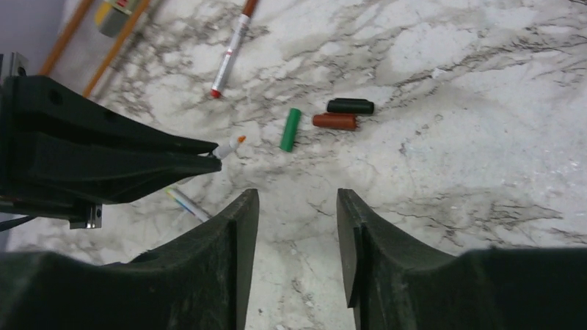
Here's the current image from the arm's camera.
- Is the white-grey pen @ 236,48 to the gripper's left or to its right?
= left
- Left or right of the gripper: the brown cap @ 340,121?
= right
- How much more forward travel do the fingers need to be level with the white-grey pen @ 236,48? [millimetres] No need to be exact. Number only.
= 248
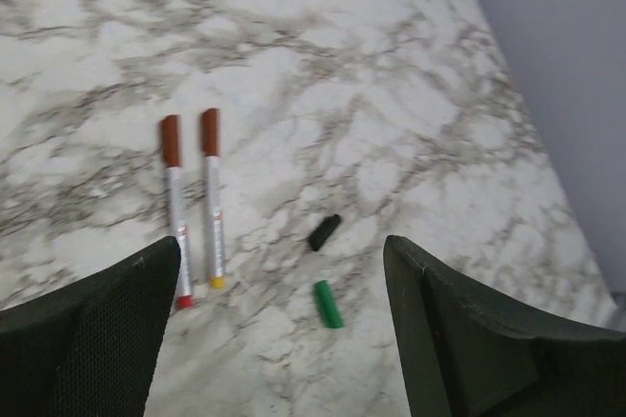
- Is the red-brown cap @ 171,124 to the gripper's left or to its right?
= left
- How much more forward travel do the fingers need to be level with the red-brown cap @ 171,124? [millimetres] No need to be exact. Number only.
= 156
